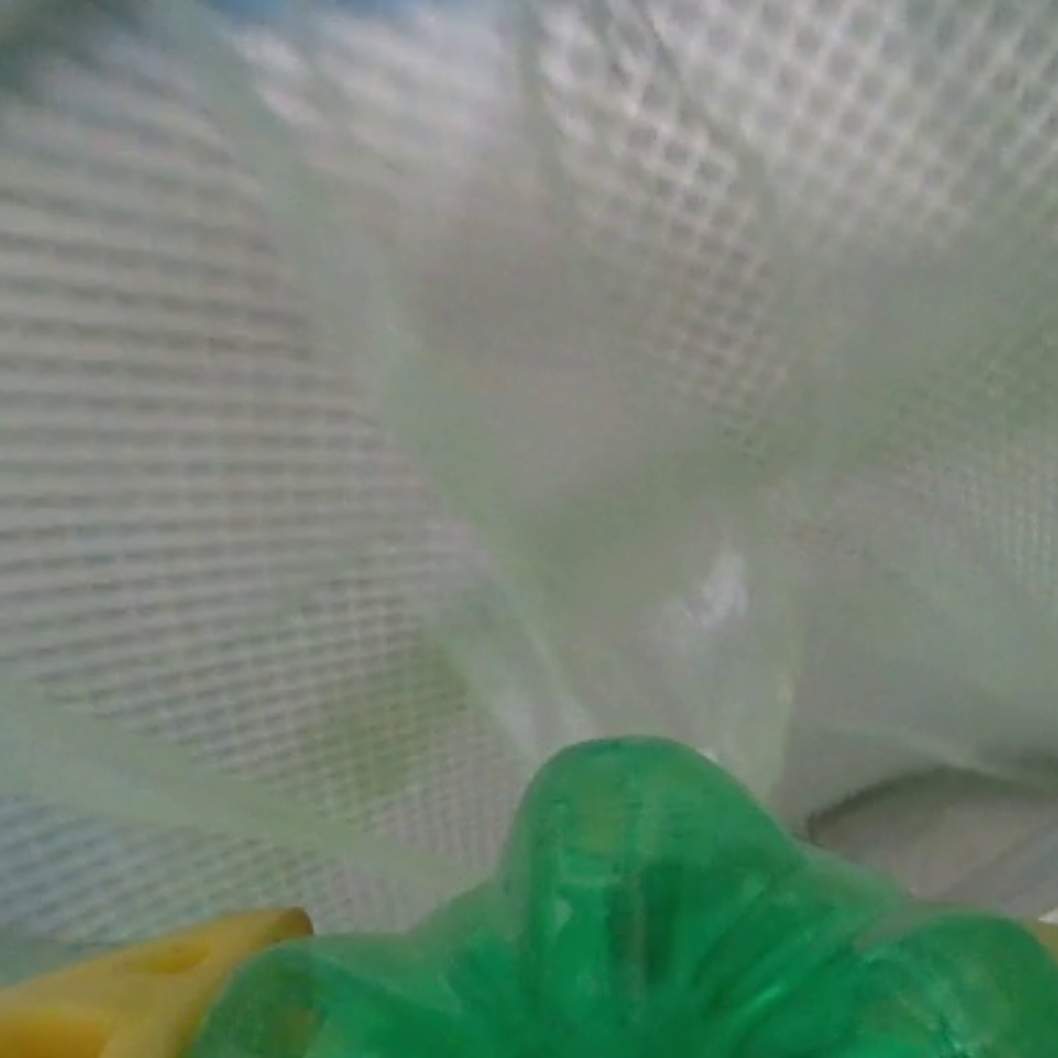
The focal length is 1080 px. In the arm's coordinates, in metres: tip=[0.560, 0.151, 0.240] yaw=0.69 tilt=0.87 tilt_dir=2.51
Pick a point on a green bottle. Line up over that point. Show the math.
Green bottle: at (682, 1031)
Going straight down, the gripper lands at: (653, 976)
Gap right in the image ≈ 0.010 m
Gap up in the image ≈ -0.004 m
Image right, in the arm's axes = (cos(yaw), sin(yaw)) = (cos(0.69), sin(0.69)) = (0.771, 0.637)
Image up, in the arm's axes = (-sin(yaw), cos(yaw)) = (-0.637, 0.771)
Move = gap right · image right + gap up · image up = 0.010 · (0.771, 0.637) + (-0.004) · (-0.637, 0.771) = (0.010, 0.003) m
New position = tip + move = (0.560, 0.151) + (0.010, 0.003) = (0.570, 0.154) m
Length of the move = √(0.010² + 0.003²) = 0.010 m
Lined up to begin with (within 0.02 m)? 0.010 < 0.02, so yes
